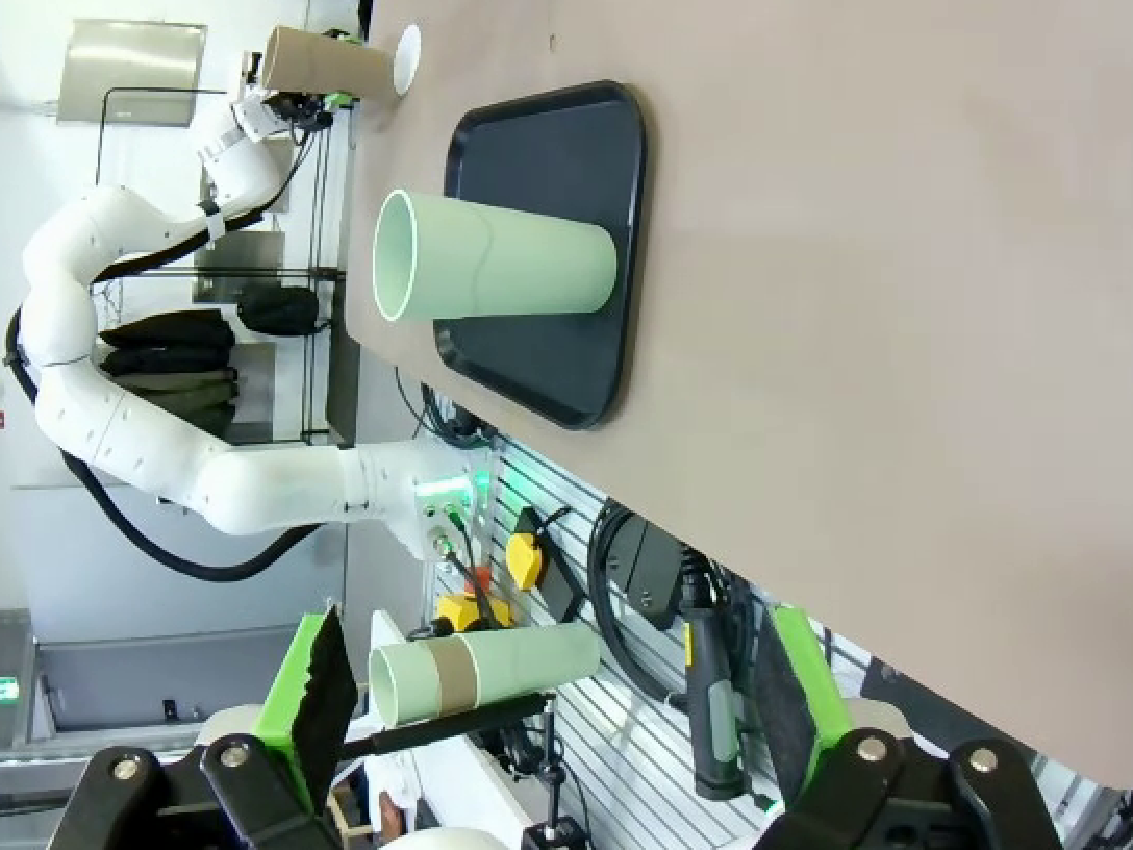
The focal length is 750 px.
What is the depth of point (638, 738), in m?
0.77
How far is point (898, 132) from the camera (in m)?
0.33
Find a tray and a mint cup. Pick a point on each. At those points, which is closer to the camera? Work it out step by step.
Tray: at (561, 151), depth ≈ 59.2 cm
Mint cup: at (455, 259), depth ≈ 45.8 cm
Compare the depths: 45.8 < 59.2
Answer: mint cup
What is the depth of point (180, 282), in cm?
396.0
